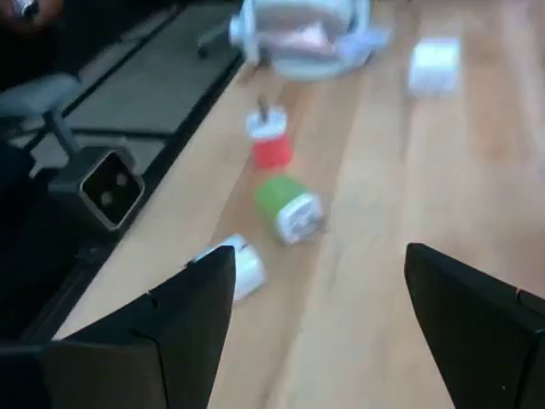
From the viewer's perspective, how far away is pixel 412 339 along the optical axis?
0.185m

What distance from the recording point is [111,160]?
252 mm

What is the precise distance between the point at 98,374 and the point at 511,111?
337 millimetres

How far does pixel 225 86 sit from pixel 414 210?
244mm

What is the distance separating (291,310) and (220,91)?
25.9 cm

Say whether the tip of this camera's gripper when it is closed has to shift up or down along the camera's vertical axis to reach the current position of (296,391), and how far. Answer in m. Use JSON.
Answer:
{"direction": "down", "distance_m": 0.074}

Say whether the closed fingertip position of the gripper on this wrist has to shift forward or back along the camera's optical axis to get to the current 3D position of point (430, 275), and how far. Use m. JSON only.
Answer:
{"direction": "back", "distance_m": 0.020}

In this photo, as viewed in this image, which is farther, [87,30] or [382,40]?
[87,30]

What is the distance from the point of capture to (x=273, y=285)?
0.221 metres

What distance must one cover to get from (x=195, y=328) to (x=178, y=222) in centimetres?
20.1

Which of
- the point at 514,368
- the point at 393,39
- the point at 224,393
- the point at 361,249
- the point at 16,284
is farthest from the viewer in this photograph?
the point at 393,39

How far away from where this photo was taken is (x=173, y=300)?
7.4 centimetres

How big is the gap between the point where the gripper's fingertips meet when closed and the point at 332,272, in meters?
0.115

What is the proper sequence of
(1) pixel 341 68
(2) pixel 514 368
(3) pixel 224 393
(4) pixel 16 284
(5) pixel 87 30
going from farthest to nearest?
(5) pixel 87 30, (1) pixel 341 68, (4) pixel 16 284, (3) pixel 224 393, (2) pixel 514 368

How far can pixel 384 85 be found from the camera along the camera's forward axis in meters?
0.342

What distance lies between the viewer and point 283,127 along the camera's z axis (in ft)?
0.892

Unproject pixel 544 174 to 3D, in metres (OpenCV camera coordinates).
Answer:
(0.185, -0.020, 0.238)

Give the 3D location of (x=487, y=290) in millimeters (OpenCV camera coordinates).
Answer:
(43, 17, 71)

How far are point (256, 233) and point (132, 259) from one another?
0.085m

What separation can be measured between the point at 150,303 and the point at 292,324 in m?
0.143

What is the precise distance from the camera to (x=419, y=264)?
9.4 cm

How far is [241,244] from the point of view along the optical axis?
0.207 meters

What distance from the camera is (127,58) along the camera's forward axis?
8.280 ft

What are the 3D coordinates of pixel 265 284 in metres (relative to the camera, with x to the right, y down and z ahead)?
(-0.004, 0.048, 0.223)

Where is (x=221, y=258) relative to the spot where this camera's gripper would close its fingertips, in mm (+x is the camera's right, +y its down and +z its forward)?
(-30, -4, -12)

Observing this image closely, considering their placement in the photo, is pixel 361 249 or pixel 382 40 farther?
pixel 382 40

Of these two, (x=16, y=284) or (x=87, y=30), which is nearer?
(x=16, y=284)
